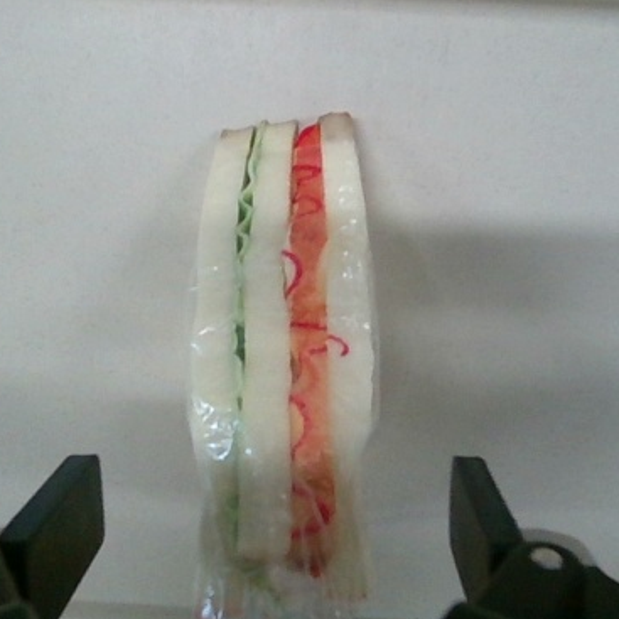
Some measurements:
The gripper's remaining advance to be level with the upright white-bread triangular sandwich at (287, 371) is 0.01 meters.
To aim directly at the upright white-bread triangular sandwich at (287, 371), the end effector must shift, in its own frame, up.
